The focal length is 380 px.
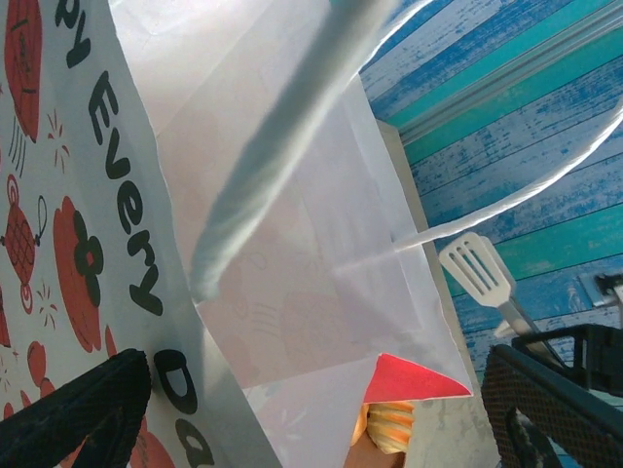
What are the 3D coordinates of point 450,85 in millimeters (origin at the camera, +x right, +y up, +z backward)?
(282, 306, -777)

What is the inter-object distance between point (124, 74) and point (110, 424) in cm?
8.1

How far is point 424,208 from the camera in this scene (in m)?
0.892

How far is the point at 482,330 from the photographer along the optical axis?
793 millimetres

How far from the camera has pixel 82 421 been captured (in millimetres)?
70

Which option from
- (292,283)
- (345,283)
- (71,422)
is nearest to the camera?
(71,422)

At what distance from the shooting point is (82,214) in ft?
0.393

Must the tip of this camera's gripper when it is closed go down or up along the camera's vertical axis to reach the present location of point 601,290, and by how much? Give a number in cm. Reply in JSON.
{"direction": "down", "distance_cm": 2.8}

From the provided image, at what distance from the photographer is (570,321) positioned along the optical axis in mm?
686

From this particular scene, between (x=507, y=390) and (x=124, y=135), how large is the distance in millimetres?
109

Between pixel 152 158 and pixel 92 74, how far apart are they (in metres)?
0.036

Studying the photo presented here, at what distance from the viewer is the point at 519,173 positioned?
756 millimetres

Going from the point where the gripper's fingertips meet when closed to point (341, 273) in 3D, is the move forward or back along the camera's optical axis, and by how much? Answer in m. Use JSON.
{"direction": "forward", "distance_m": 0.082}

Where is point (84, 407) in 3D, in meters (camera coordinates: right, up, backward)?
(-0.043, -0.032, -0.071)

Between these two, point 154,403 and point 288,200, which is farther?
point 288,200

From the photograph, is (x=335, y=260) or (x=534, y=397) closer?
(x=534, y=397)

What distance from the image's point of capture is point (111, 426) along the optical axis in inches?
3.26

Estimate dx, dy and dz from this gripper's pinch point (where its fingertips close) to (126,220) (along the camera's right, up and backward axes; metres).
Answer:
(-0.050, 0.037, -0.005)

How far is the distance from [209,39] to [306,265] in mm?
126

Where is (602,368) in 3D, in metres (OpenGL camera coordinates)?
(0.289, -0.133, -0.375)

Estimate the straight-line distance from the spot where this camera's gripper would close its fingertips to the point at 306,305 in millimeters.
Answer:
98

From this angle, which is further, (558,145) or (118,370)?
(558,145)

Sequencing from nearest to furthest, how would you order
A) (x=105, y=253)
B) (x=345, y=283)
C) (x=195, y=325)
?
(x=195, y=325) → (x=105, y=253) → (x=345, y=283)

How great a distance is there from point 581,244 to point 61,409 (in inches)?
31.96

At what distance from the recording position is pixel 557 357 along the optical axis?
1.391 feet

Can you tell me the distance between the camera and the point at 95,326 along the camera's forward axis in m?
0.125

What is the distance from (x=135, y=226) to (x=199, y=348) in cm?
3.6
